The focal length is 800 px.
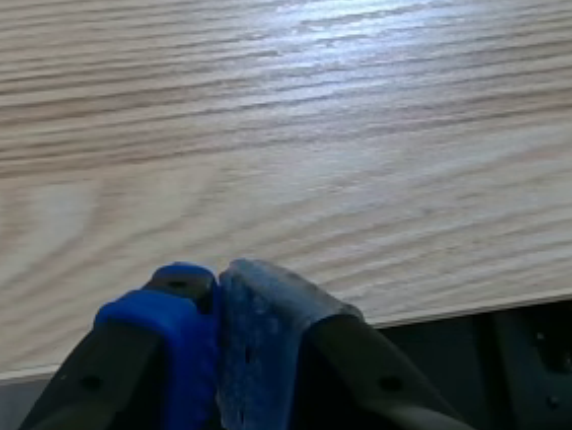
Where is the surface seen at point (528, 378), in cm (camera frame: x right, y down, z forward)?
(11.5, 7.9, 40.2)

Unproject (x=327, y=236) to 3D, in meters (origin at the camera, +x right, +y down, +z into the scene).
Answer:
(0.007, 0.004, 0.156)

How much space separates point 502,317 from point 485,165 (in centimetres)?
25.6

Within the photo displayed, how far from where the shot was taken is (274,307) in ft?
0.349

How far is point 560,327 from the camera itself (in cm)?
40.4

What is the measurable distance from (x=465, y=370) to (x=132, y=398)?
0.340 meters

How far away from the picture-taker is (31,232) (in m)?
0.143

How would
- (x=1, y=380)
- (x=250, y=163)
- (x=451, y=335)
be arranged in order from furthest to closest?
1. (x=451, y=335)
2. (x=250, y=163)
3. (x=1, y=380)

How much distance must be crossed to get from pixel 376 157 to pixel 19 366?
0.260 ft

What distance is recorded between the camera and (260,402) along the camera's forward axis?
0.111 meters

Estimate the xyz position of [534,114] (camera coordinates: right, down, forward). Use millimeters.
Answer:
(49, -20, 173)

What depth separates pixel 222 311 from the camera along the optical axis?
0.121 meters

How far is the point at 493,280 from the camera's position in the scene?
0.162 meters

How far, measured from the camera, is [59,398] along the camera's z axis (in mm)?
83

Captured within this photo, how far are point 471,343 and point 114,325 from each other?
33.2 centimetres

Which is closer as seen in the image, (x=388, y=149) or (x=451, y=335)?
(x=388, y=149)

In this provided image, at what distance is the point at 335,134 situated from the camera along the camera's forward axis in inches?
6.36

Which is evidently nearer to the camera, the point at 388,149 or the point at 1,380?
the point at 1,380

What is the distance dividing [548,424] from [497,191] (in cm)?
26.7

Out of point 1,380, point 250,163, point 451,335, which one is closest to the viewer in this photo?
point 1,380

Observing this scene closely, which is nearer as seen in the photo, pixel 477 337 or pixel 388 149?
pixel 388 149

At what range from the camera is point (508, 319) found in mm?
408
